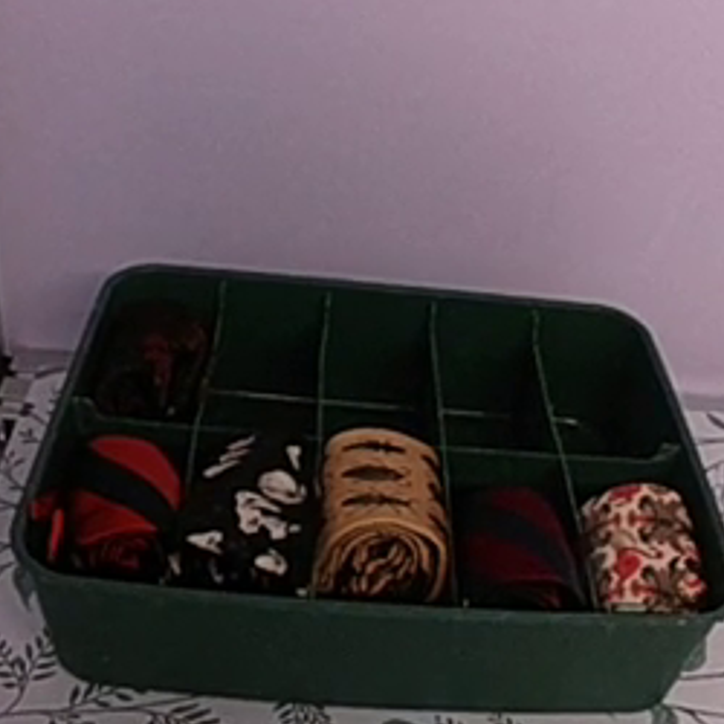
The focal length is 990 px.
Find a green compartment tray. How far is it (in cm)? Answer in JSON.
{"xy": [505, 406], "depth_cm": 58.0}
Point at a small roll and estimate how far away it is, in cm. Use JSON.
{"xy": [641, 537], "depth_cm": 41.5}
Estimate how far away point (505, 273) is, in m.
0.61
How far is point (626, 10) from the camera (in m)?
0.52
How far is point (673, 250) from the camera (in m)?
0.61
